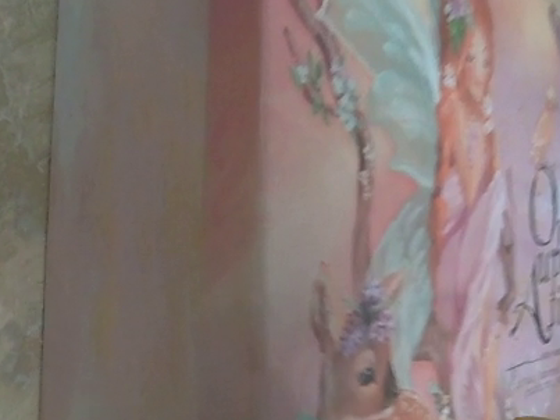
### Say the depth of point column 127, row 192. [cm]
11.7

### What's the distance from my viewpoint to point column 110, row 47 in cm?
12.7

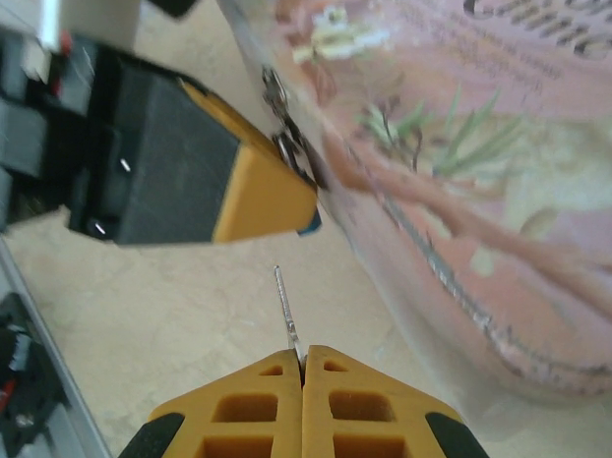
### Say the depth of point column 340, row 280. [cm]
24.3

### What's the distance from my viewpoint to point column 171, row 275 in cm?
32.9

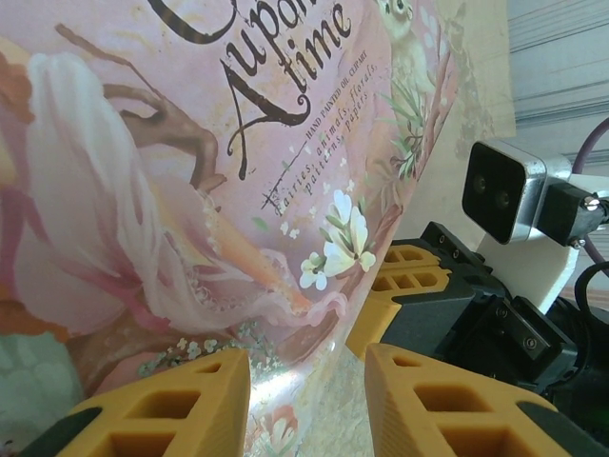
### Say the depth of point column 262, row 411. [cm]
9.9

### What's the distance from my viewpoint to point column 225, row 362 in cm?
8.2

